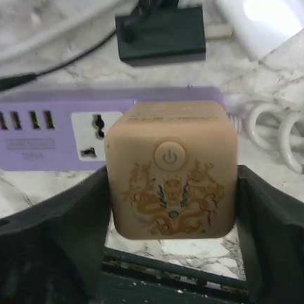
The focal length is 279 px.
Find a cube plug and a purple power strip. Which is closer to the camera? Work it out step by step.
Cube plug: pixel (170, 176), depth ≈ 11.7 cm
Purple power strip: pixel (51, 130), depth ≈ 17.8 cm
Comparison: 11.7 < 17.8
Closer: cube plug
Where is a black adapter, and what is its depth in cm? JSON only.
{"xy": [161, 34], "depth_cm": 15.0}
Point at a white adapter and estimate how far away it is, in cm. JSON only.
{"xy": [265, 8], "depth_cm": 15.2}
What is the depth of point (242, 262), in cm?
25.2
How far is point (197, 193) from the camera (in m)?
0.119
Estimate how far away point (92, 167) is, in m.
0.186
